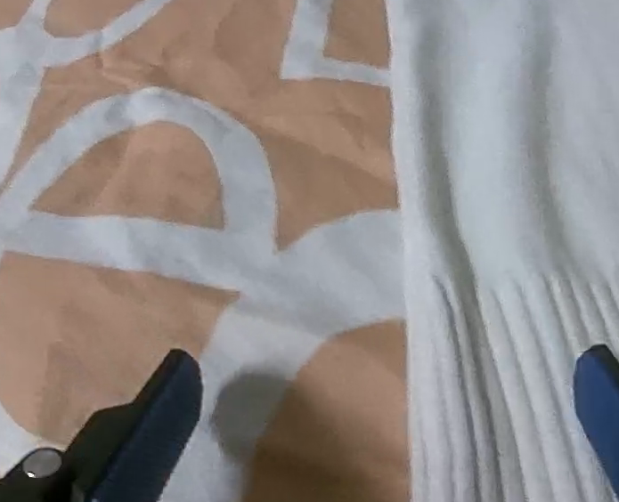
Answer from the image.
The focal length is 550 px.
the depth at the surface at [489, 361]? Report lengths in m. No need to be exact.

0.12

Find the distance between the surface at [20, 412] and the camera. Report lengths in m. No need to be exact.

0.13

Find the real distance, not the image one, between the surface at [288, 366] and the surface at [489, 361]. Report lengths in m. No need to be exact.

0.05

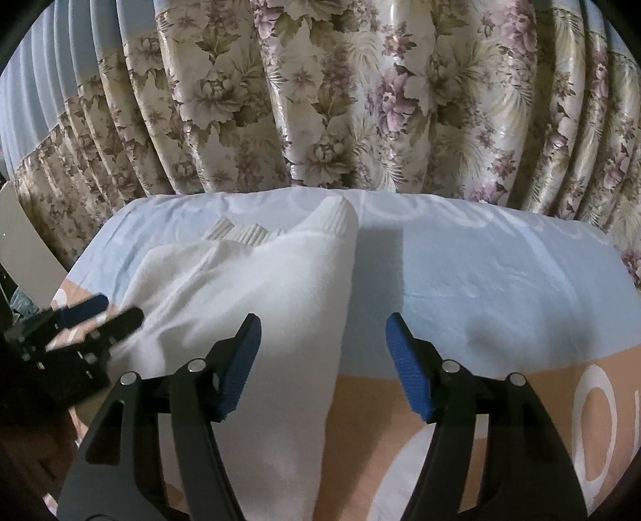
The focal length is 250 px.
the depth at the surface at [142, 98]? Report lengths in m. No need to be exact.

0.40

Find the distance between the surface at [399, 169] and the camera. Report lengths in m. No need to be exact.

0.42

Find the real distance, not the image one, between the surface at [514, 230] and the surface at [136, 237]. Report lengths in m. No need to be exact.

0.57

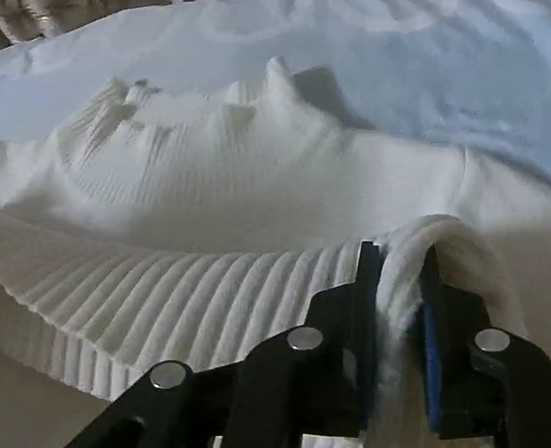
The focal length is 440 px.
the depth at the surface at [349, 46]? Report lengths in m. No need to be exact.

0.23

Find the distance between the surface at [292, 48] and the camera. Report lengths in m. No need to be exact.

0.25

Find the real distance, not the image one, between the surface at [349, 46] and the surface at [444, 196]. Report lengths in m. No need to be exact.

0.11

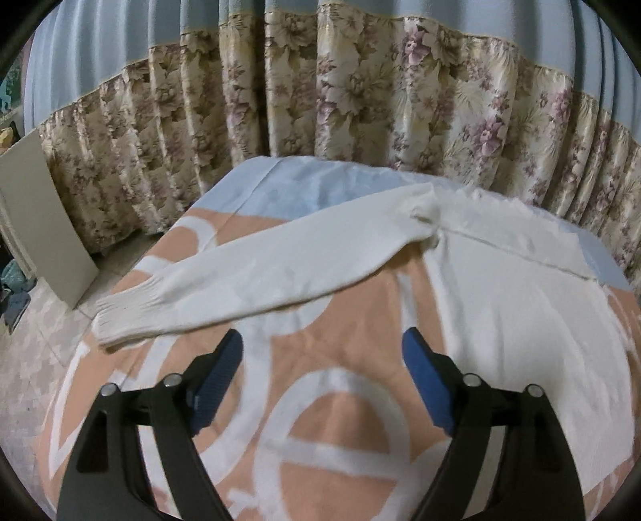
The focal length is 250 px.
the depth at the surface at [406, 382]? Report lengths in m. No need to be exact.

0.17

Find the distance between the surface at [436, 304] and the camera. Report lengths in m. No need to be exact.

0.23

Find the real distance, not the image one, between the surface at [396, 57] and the surface at [137, 129]. Report lengths in m. No need to be exact.

0.98

